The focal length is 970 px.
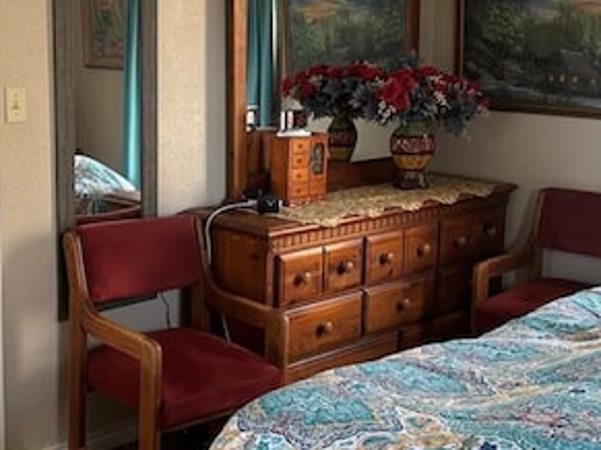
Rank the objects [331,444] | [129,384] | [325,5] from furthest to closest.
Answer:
[325,5] → [129,384] → [331,444]

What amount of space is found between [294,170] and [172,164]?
1.60ft

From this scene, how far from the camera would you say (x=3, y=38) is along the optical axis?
3.06 meters

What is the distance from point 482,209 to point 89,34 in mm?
1982

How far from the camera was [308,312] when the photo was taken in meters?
3.61

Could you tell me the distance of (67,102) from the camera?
10.6ft

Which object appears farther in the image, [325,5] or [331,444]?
[325,5]

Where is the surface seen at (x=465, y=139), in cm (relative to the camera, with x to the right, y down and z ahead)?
(79, -41, 471)

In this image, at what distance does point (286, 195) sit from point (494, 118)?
4.18ft

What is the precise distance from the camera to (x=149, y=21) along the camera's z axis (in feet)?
11.3

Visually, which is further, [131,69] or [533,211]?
[533,211]

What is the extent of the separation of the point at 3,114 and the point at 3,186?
0.78 ft

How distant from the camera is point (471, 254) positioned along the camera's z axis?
4.39m

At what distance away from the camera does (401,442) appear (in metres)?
1.92

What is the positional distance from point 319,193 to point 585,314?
1.42m

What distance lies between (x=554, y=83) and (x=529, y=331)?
6.49 feet

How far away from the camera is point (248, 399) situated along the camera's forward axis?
10.5 feet

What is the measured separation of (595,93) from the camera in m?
4.22

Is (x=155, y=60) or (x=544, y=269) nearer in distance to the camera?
(x=155, y=60)

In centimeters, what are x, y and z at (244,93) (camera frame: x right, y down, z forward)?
(-22, -52, 383)

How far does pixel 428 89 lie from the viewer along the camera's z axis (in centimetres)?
411

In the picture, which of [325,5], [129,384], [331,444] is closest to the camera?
[331,444]

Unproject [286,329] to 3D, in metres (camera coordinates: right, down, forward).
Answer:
(-0.05, 0.37, 3.44)
